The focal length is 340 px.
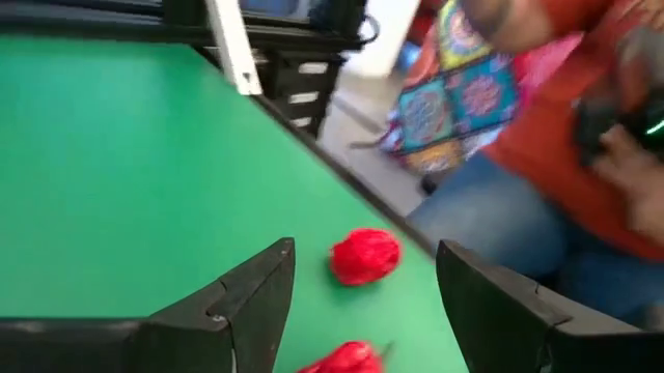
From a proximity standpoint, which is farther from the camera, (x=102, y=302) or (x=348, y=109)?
(x=348, y=109)

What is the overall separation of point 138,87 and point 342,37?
343 millimetres

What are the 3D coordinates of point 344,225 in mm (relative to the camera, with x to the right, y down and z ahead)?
(6, 20, 192)

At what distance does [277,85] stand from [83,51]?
0.23 meters

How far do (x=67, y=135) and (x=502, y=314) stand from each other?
217 millimetres

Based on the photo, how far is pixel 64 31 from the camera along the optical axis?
26.1 centimetres

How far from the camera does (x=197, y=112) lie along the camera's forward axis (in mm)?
233

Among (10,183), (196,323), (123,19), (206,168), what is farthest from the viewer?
(123,19)

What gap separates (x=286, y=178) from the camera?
20.9cm

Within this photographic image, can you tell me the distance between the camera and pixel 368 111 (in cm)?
205.4

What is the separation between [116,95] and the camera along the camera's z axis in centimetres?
22.0

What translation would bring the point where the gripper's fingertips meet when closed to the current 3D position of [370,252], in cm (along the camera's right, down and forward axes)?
(0.6, 0.9, 4.3)

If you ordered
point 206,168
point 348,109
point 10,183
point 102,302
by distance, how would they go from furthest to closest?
1. point 348,109
2. point 206,168
3. point 10,183
4. point 102,302

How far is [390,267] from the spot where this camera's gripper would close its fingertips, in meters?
0.05

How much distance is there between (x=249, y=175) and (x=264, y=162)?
0.02 m

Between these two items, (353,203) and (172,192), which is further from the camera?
(353,203)

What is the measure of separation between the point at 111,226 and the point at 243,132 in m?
0.11

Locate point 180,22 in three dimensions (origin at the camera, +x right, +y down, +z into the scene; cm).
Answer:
(-15.1, -16.4, 32.4)

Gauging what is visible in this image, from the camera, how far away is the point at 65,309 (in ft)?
0.38

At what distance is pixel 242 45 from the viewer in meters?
0.29

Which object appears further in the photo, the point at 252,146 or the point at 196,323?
the point at 252,146

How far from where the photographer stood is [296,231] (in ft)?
0.58

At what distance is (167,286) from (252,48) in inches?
13.31

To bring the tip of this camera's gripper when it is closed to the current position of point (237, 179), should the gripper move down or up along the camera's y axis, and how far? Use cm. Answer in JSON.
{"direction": "up", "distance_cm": 2.5}

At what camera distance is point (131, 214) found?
0.15 metres

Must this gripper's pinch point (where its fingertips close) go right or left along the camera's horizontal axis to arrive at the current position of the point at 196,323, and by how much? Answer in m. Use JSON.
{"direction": "left", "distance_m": 0.031}

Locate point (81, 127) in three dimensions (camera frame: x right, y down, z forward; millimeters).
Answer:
(-142, -35, 187)
